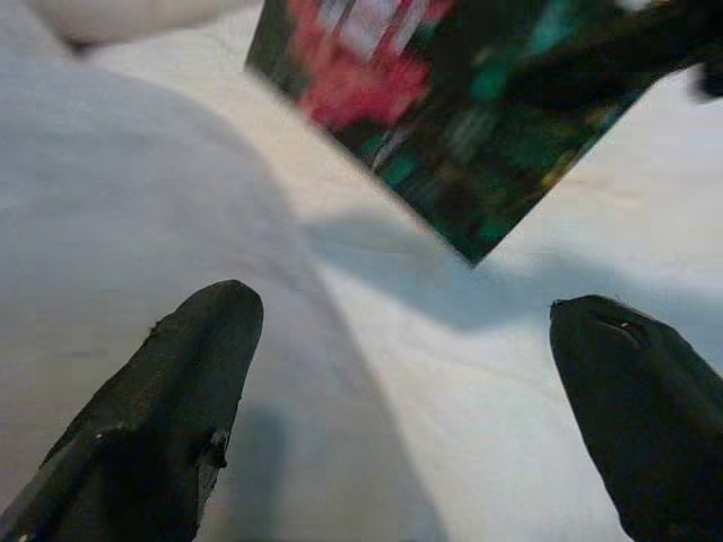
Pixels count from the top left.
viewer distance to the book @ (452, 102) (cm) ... 24.8
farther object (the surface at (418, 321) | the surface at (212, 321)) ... surface at (418, 321)
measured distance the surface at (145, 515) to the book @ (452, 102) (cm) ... 23.6
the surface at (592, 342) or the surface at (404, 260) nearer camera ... surface at (592, 342)
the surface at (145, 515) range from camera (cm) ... 6.3
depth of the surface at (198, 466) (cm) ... 7.2
